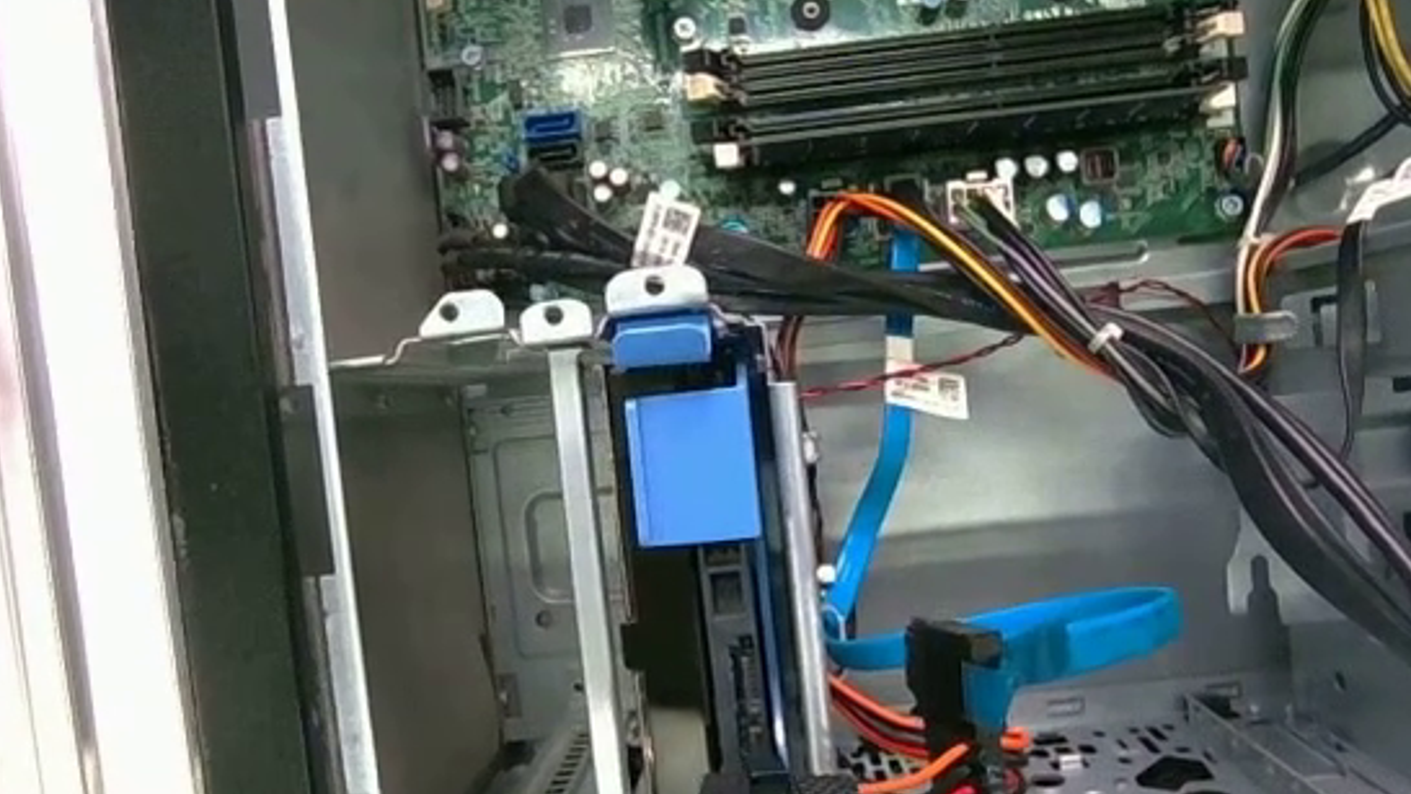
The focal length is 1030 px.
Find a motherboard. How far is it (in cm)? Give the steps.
Position in the image: (745, 3)
Endpoints: (425, 21), (1239, 21)
Size in the image = 1239 - 425 = 814 px
True size ≈ 24.0 cm
Distance from the camera = focal length * true size / size in the image = 1030 * 24.0 / 814 = 30.4 cm
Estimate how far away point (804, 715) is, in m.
0.189
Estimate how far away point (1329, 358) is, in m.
0.260
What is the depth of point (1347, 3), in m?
0.306
